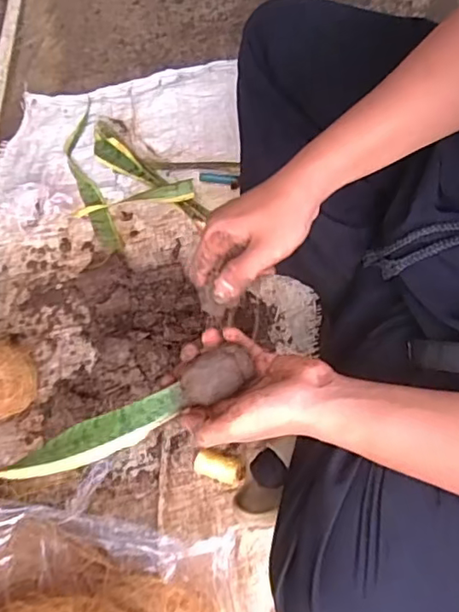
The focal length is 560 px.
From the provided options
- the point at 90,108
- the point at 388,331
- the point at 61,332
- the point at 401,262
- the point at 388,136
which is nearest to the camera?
the point at 388,136

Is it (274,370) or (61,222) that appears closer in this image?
(274,370)

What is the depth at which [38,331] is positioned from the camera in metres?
0.80

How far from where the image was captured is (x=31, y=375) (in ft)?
2.39

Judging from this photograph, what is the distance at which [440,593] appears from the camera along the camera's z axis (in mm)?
418

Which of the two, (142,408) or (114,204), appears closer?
(142,408)

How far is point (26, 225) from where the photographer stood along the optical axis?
32.73 inches

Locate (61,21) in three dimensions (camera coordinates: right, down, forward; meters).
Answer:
(-0.302, -0.510, 0.978)

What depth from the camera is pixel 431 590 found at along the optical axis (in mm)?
419

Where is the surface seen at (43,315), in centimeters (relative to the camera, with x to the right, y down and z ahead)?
(-24.4, 0.6, 80.5)

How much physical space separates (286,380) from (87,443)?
171mm

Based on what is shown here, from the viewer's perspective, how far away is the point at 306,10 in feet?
1.91

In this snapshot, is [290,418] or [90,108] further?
[90,108]

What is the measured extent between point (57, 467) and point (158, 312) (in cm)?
26.3

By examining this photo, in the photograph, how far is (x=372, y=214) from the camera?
0.58 m

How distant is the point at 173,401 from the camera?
50.0 cm

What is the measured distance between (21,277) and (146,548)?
40.2cm

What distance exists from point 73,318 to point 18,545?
266 millimetres

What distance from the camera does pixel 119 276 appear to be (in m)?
0.76

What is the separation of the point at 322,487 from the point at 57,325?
457 millimetres

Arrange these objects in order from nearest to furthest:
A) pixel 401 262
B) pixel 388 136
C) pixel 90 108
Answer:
1. pixel 388 136
2. pixel 401 262
3. pixel 90 108

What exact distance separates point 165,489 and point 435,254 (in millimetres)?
413

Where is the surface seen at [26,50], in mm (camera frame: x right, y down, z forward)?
(-352, -447, 968)
